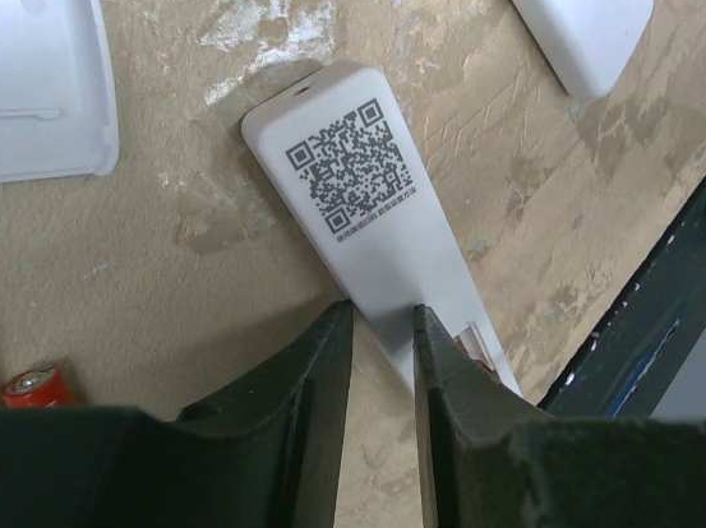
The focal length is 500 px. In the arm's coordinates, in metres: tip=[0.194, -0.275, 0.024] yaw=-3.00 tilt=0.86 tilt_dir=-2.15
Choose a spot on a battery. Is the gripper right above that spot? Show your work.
Battery: pixel (38, 388)
Spot straight below the gripper: (381, 315)
Gap right in the image ~ -0.082 m
Gap up in the image ~ 0.004 m
Image right, in the arm's axes = (cos(yaw), sin(yaw)) = (cos(-3.00), sin(-3.00)) = (-0.990, -0.141)
Image up, in the arm's axes = (-sin(yaw), cos(yaw)) = (0.141, -0.990)
Move = gap right * image right + gap up * image up = -0.082 * (-0.990, -0.141) + 0.004 * (0.141, -0.990) = (0.082, 0.008) m
Target = tip + move = (0.194, -0.275) + (0.082, 0.008) = (0.276, -0.267) m
Distance to move = sqrt(0.082**2 + 0.008**2) = 0.082 m
Lined up (within 0.02 m)? 0.082 >= 0.02, so no
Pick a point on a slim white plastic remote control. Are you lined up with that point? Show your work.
Slim white plastic remote control: pixel (331, 140)
Spot straight below the gripper: (381, 315)
Gap right in the image ~ -0.020 m
Gap up in the image ~ 0.052 m
Image right, in the arm's axes = (cos(yaw), sin(yaw)) = (cos(-3.00), sin(-3.00)) = (-0.990, -0.141)
Image up, in the arm's axes = (-sin(yaw), cos(yaw)) = (0.141, -0.990)
Move = gap right * image right + gap up * image up = -0.020 * (-0.990, -0.141) + 0.052 * (0.141, -0.990) = (0.027, -0.049) m
Target = tip + move = (0.194, -0.275) + (0.027, -0.049) = (0.221, -0.324) m
Distance to move = sqrt(0.027**2 + (-0.049)**2) = 0.056 m
Lined up (within 0.02 m)? 0.056 >= 0.02, so no
